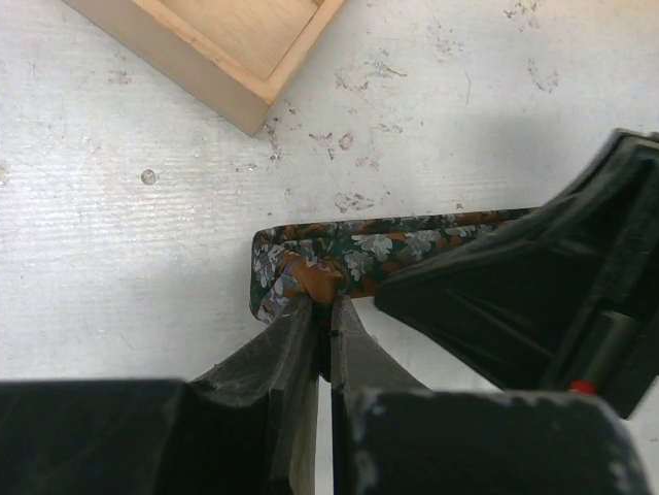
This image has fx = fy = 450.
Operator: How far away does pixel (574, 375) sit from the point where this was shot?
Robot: 0.152 meters
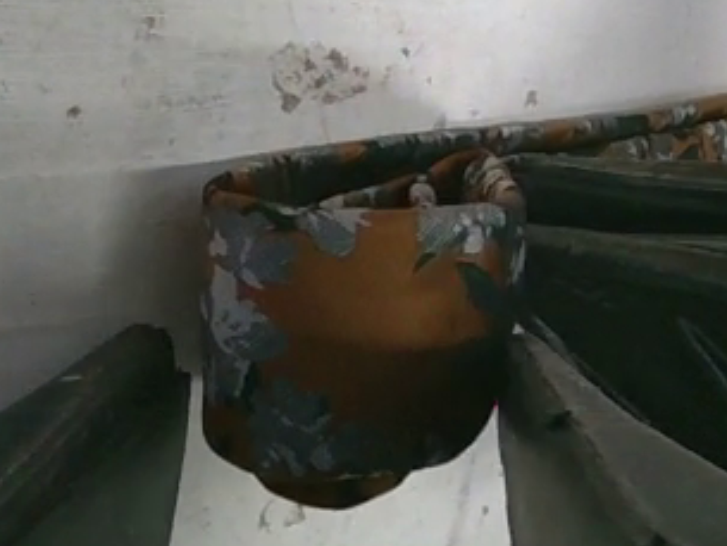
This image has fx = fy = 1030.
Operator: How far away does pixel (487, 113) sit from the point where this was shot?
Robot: 0.202 meters
